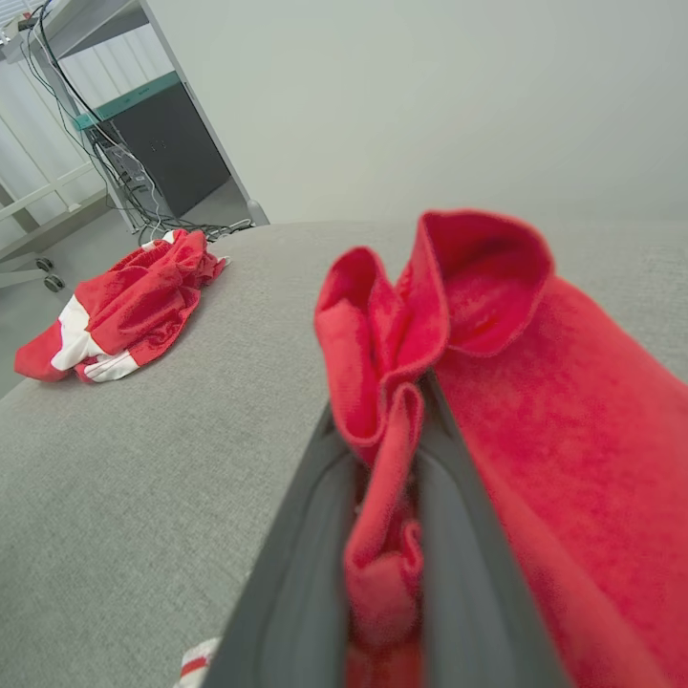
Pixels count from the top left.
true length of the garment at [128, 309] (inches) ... 8
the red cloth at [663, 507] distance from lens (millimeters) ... 133
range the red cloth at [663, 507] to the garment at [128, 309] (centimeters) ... 38
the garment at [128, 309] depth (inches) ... 14
